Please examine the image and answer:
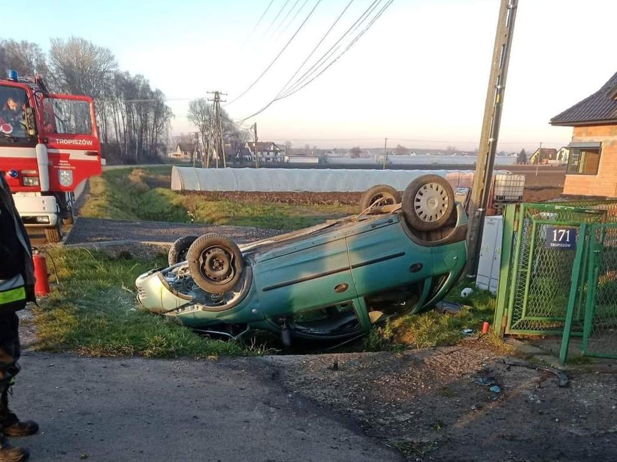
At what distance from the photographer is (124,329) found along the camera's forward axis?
4668 millimetres

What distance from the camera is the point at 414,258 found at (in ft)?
16.3

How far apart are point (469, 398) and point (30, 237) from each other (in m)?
8.93

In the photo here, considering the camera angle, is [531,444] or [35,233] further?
[35,233]

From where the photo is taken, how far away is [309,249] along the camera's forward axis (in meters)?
4.85

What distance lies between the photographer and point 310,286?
4849 millimetres

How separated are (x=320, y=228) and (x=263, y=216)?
1343cm

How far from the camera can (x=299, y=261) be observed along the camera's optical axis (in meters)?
4.84

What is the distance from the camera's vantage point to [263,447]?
2871mm

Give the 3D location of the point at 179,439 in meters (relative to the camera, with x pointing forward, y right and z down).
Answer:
(2.87, -0.85, 1.38)

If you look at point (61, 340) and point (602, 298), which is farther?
point (602, 298)

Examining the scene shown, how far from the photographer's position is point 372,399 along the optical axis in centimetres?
376

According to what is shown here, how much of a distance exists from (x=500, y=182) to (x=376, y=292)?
8172mm

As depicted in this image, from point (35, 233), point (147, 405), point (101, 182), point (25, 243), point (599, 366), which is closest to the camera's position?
point (25, 243)

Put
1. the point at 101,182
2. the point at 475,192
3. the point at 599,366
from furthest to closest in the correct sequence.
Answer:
the point at 101,182
the point at 475,192
the point at 599,366

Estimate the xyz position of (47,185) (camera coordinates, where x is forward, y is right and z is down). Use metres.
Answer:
(7.71, -4.64, -0.82)

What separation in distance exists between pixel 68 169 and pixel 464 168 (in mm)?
67948

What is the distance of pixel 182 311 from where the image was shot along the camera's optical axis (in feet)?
16.7

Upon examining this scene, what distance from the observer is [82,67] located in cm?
3902

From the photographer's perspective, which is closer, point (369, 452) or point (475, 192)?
point (369, 452)

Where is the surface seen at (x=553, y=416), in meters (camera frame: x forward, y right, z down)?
(3.44, 1.90, 1.45)

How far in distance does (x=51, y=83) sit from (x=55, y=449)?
42208 mm

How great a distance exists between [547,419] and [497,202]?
8820 mm
